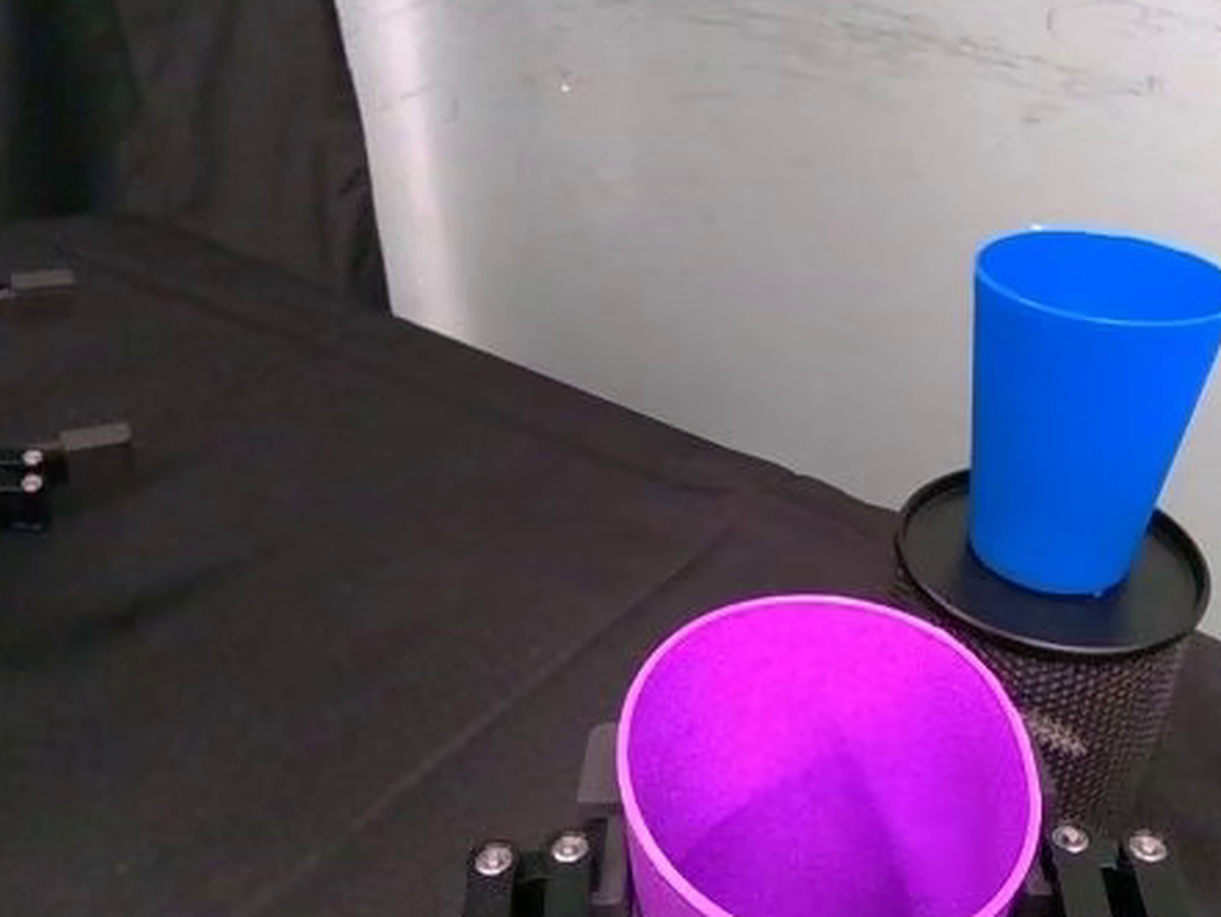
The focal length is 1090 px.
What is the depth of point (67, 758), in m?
0.345
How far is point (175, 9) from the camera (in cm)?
80.8
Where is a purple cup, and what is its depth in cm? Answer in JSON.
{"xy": [827, 771], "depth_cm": 16.3}
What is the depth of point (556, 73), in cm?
87.9
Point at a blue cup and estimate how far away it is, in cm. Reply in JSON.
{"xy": [1098, 330], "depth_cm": 23.9}
